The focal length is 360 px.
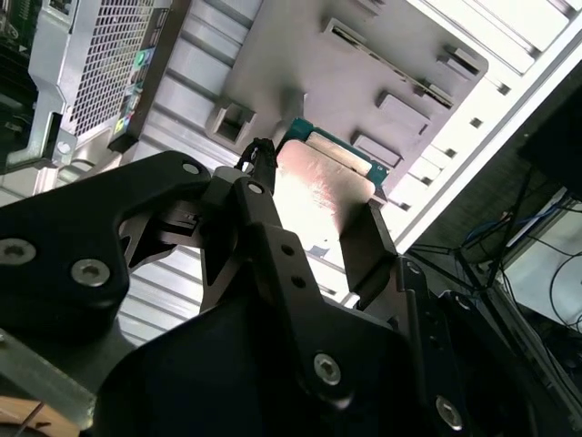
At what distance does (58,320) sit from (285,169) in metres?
0.099

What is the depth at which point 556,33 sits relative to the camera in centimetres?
33.7

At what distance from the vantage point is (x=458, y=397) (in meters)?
0.075

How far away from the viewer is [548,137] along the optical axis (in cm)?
117.4

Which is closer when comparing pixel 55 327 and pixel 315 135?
pixel 55 327

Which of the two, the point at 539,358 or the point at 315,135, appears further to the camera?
the point at 539,358

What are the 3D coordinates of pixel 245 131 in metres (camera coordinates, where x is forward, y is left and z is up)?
(0.350, 0.042, 0.082)

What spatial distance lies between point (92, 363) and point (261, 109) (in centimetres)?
34.1

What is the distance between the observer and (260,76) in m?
0.358

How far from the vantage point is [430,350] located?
0.083 m

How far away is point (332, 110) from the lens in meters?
0.373

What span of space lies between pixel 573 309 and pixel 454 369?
180.4cm

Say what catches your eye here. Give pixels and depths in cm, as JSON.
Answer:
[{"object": "cpu", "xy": [319, 196], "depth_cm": 15.2}]

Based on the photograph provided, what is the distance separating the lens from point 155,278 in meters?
0.500

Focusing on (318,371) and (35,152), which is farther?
(35,152)

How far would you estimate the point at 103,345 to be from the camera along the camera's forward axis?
0.217 ft

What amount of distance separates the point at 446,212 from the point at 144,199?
4.756 feet

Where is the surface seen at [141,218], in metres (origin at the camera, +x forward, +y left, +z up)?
(0.091, 0.037, -0.001)
